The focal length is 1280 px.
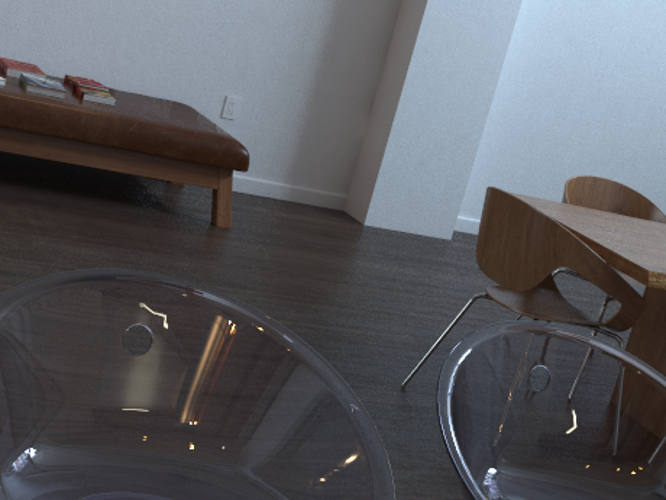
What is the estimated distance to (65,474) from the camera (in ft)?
4.97

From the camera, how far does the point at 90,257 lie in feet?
17.4

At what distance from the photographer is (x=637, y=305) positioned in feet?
14.5

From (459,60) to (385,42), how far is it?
451 millimetres

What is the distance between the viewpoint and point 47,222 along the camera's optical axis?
565 centimetres

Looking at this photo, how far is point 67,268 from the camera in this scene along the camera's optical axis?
508cm

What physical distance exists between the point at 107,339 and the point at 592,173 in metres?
7.09

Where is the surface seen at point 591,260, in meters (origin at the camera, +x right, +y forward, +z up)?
(0.87, 4.27, -0.03)

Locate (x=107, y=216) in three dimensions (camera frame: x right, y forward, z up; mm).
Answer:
(-1044, 6038, 155)

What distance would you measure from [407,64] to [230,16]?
103cm

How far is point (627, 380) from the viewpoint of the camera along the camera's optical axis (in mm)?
1931

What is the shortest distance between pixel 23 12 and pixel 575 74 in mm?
3422

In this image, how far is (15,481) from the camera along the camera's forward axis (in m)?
1.45

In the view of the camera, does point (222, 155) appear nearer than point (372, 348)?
No

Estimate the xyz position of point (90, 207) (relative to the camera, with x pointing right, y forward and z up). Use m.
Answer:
(-1.14, 6.11, 0.20)

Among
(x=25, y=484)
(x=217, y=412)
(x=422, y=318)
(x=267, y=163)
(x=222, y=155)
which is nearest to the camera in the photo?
(x=25, y=484)

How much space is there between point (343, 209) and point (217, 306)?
6.09 m

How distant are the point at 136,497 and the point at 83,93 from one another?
4.90 meters

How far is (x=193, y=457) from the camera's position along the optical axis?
161 centimetres

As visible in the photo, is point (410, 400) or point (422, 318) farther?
point (422, 318)

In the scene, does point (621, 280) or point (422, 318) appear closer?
point (621, 280)

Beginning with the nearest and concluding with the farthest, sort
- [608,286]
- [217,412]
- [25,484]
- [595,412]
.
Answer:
[25,484] < [217,412] < [595,412] < [608,286]

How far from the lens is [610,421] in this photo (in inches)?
75.9
